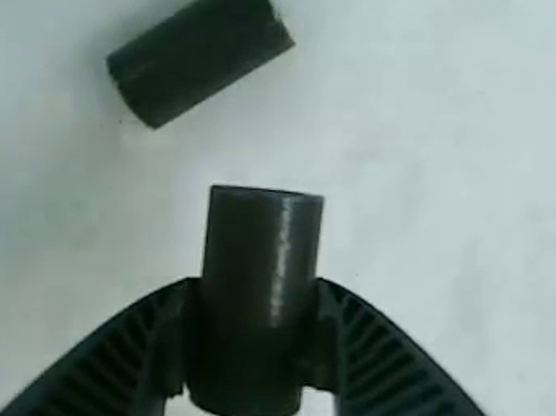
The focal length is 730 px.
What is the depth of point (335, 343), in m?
0.109
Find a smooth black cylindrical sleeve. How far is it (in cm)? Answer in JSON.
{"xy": [264, 238], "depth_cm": 11.6}
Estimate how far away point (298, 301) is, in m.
0.120
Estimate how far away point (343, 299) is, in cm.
12.0
